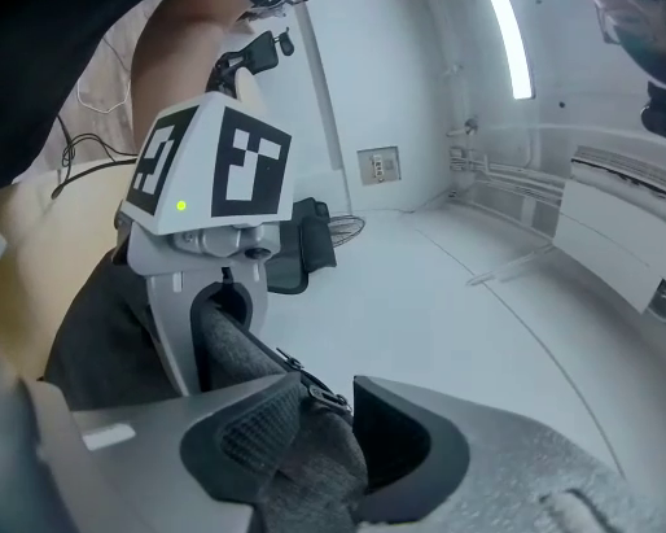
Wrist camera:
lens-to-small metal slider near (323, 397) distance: 4.5 inches
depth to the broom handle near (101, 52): not in frame
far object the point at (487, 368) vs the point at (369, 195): the point at (369, 195)
